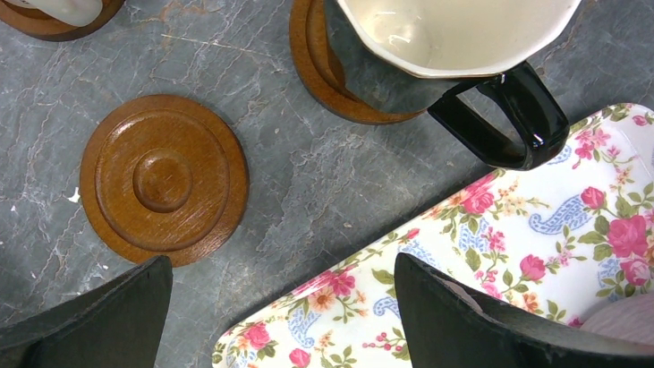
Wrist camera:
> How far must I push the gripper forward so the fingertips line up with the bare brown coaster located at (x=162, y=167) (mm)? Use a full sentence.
Along the tool axis, the bare brown coaster located at (x=162, y=167) sits beyond the tool tip by 102 mm.
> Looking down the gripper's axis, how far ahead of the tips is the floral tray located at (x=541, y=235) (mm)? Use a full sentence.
Counting only the direction the gripper points, the floral tray is ahead of the jaw tips by 57 mm.
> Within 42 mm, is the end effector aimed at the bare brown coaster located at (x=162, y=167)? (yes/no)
No
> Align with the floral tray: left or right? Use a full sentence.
For alignment with the floral tray, the direction of travel is right.
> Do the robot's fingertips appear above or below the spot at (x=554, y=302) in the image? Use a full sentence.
The robot's fingertips appear above the spot at (x=554, y=302) in the image.
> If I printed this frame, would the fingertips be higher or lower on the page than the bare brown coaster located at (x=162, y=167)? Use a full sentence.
The fingertips are lower in the frame.
